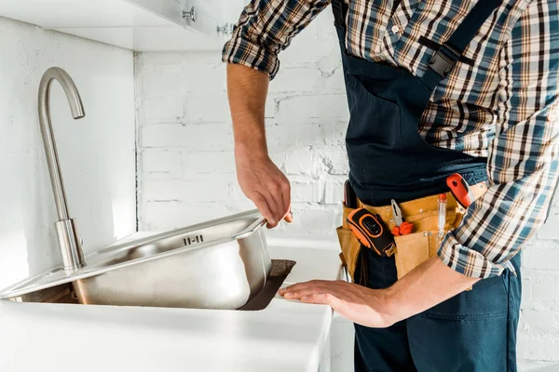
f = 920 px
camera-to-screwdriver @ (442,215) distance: 5.0 feet
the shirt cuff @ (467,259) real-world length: 0.3 feet
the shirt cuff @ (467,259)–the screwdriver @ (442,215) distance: 0.5 feet
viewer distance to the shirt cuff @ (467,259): 4.6 feet
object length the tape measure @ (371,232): 0.3 feet
